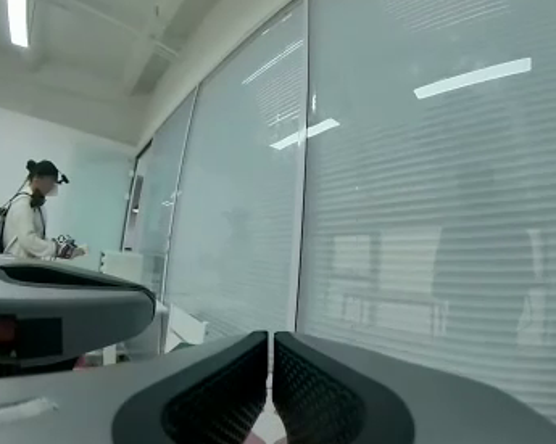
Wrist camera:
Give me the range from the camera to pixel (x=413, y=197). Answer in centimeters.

49.5 cm

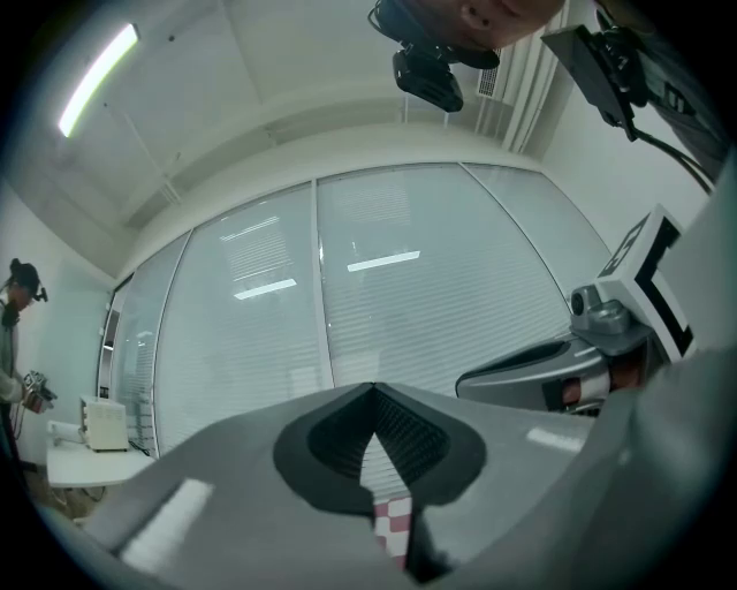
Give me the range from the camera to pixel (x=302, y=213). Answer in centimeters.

84.6 cm

